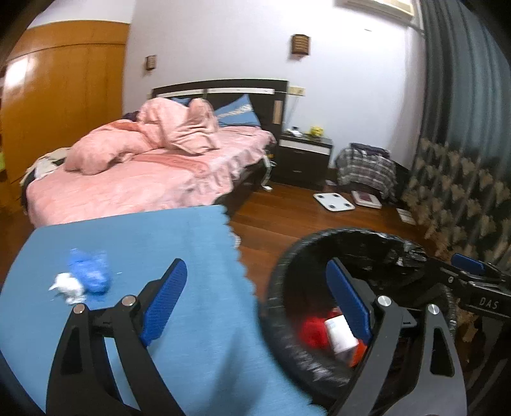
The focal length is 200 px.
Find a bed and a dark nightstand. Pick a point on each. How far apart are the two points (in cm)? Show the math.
Bed: pixel (134, 179), depth ≈ 69.4 cm
Dark nightstand: pixel (303, 157), depth ≈ 169.9 cm
Gap in the image plane ≈ 99.4 cm
Depth gap = 169.9 - 69.4 = 100.5 cm
Total distance = √(gap in the image plane² + depth gap²) = √(99.4² + 100.5²) = 141.4 cm
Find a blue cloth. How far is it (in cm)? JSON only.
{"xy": [153, 243], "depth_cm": 32.6}
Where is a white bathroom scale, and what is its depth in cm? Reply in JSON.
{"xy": [334, 202], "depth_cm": 161.8}
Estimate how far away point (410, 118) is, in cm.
143.4
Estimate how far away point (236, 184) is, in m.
1.224
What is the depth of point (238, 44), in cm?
164.7
